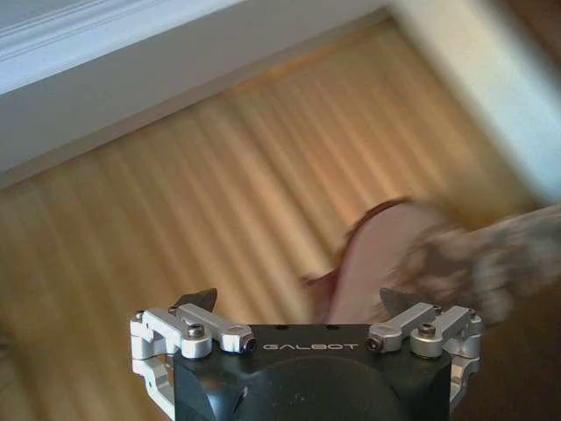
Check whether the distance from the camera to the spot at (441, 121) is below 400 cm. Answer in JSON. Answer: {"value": true}
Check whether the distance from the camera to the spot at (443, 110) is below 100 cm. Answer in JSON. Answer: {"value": false}
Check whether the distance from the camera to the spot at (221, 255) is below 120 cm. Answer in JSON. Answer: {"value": false}
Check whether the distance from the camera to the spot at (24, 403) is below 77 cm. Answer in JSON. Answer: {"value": false}
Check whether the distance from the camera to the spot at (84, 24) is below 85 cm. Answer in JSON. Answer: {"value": false}
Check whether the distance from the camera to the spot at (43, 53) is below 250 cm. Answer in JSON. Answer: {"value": true}
